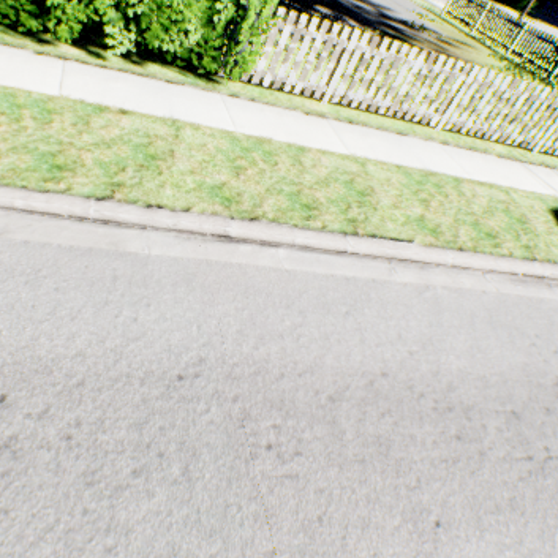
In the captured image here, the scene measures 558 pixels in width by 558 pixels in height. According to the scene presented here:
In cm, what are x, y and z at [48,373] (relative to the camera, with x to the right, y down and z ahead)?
(-147, 59, 311)

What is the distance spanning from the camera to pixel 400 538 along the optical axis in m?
3.36

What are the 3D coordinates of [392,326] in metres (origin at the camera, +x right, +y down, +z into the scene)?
(1.00, 0.40, 4.89)

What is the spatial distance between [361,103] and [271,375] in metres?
6.60

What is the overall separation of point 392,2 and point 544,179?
16.5 metres

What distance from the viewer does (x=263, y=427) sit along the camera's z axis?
3.51 metres

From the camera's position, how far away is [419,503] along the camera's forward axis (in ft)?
11.8

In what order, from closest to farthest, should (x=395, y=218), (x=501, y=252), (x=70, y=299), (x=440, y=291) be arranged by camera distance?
(x=70, y=299), (x=440, y=291), (x=395, y=218), (x=501, y=252)

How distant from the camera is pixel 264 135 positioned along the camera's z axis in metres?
6.69

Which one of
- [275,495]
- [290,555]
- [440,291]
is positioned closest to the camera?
[290,555]

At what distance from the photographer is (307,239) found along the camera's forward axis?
5214 millimetres

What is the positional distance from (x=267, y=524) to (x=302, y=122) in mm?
5837

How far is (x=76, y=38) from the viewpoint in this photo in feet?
23.0

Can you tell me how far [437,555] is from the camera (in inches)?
133

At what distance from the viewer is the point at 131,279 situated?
3982mm

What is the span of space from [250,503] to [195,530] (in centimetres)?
38

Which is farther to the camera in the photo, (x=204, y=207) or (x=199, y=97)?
(x=199, y=97)

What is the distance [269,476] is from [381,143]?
20.0 ft

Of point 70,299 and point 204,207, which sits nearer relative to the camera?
point 70,299

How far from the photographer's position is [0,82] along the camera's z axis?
16.8ft

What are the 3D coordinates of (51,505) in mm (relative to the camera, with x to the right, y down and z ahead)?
(-1188, 1158, 2616)

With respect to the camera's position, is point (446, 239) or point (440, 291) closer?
point (440, 291)

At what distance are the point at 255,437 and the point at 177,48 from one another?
5.62m
